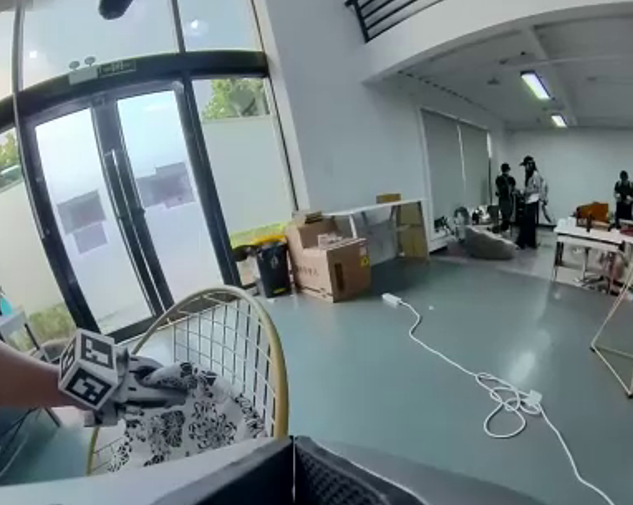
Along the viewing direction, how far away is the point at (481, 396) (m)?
About 0.84 m
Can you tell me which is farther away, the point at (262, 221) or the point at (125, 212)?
The point at (262, 221)
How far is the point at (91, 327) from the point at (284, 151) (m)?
About 2.70 m
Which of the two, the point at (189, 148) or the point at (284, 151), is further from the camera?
The point at (284, 151)
